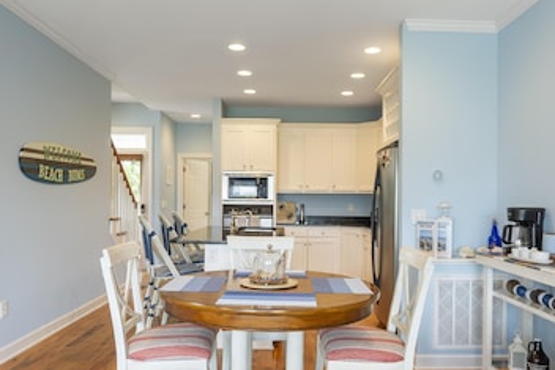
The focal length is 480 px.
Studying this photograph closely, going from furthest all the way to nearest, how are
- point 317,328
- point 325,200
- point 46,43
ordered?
point 325,200 > point 46,43 > point 317,328

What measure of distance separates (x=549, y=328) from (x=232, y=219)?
4.43m

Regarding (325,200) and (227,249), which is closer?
(227,249)

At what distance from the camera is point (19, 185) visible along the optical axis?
3750mm

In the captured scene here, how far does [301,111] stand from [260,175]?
127 centimetres

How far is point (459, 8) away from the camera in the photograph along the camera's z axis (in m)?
3.43

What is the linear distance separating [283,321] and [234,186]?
4616 millimetres

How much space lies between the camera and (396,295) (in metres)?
2.79

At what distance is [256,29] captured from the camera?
3925 millimetres

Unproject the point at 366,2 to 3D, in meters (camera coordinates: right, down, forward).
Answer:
(0.63, -1.27, 3.35)

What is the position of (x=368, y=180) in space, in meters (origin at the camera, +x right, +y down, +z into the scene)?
(1.29, -0.06, 6.71)

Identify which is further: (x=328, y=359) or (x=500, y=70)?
(x=500, y=70)

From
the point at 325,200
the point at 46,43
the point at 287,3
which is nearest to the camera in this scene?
the point at 287,3

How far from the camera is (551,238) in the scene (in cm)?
272

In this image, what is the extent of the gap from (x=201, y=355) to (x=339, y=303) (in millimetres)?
727

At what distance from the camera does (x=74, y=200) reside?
472cm

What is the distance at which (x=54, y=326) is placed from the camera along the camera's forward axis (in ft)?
14.0

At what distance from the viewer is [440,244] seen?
3.49 metres

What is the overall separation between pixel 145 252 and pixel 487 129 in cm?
339

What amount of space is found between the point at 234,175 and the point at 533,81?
4.16 metres

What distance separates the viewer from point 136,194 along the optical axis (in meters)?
8.43

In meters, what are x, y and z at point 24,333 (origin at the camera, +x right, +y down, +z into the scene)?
(-1.99, 1.18, 3.79)
